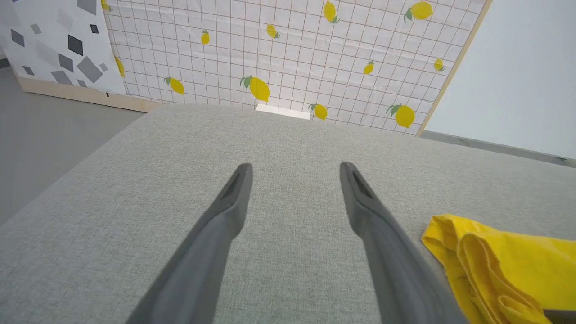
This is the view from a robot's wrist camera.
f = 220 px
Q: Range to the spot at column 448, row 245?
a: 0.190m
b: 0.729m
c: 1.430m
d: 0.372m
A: a
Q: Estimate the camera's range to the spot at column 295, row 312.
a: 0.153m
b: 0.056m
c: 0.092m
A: a
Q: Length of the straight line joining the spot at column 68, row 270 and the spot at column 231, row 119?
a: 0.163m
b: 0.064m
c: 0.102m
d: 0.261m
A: d
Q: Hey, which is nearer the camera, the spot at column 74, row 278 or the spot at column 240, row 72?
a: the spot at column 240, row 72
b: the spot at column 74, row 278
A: b
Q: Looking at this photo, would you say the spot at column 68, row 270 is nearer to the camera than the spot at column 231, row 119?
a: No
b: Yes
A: b
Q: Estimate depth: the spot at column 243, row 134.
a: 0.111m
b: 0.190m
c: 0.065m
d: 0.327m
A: d
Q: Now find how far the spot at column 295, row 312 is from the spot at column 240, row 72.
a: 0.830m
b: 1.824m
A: a
